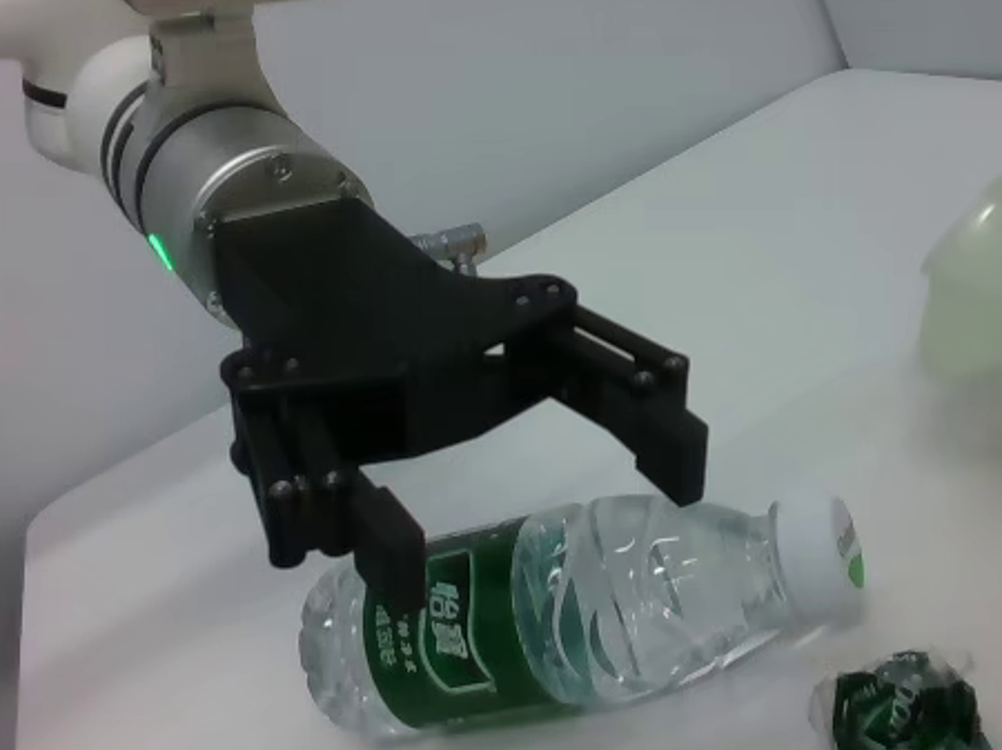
Query: How wide is the bottle where the fingers would close on it?
A. 59 millimeters
B. 28 millimeters
Result: A
Query: What's the overall length of the bottle?
A. 84 millimeters
B. 826 millimeters
C. 385 millimeters
D. 179 millimeters
Result: D
Query: Distance of the bottle from the lens?
A. 394 millimeters
B. 649 millimeters
C. 240 millimeters
Result: A
